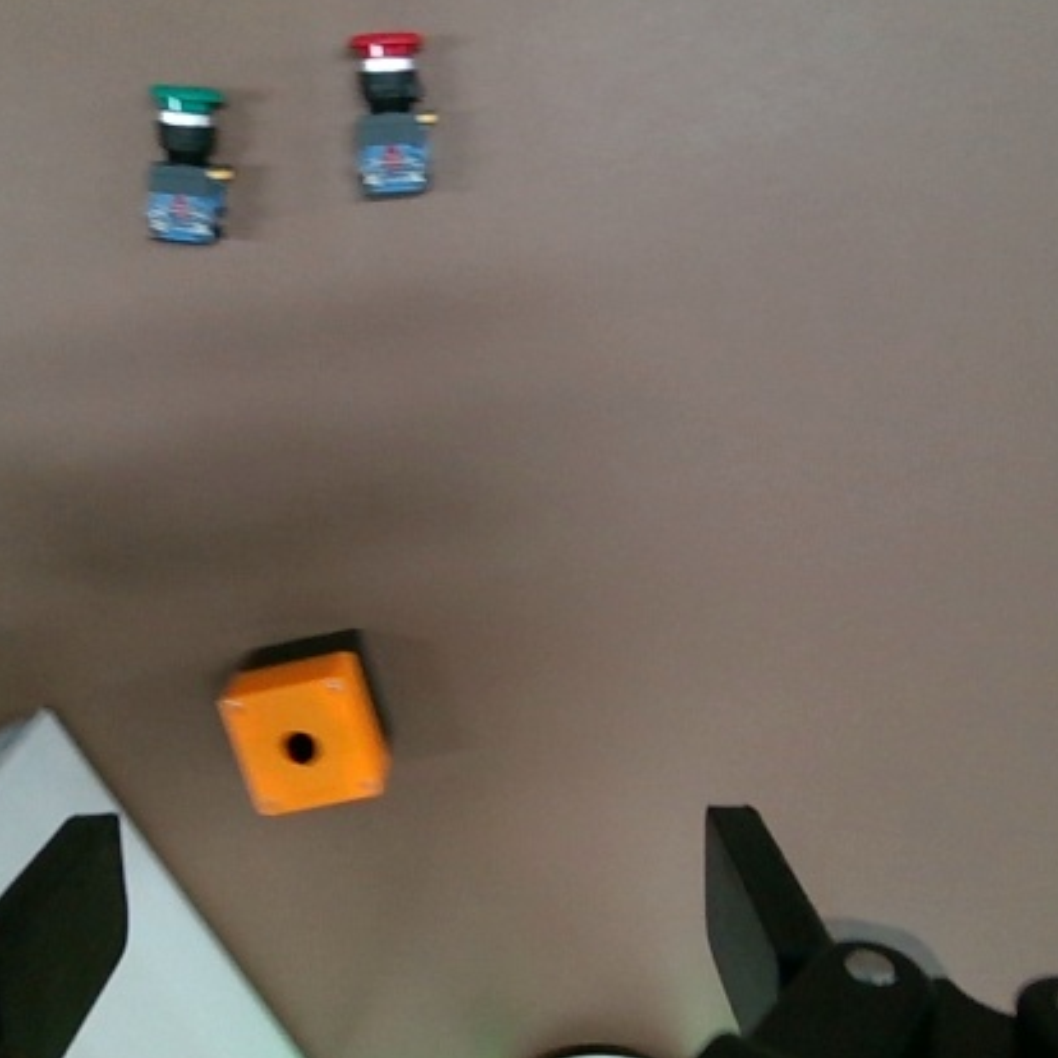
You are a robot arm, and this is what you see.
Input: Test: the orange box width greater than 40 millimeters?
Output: Yes.
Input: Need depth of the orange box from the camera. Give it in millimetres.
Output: About 554 millimeters.
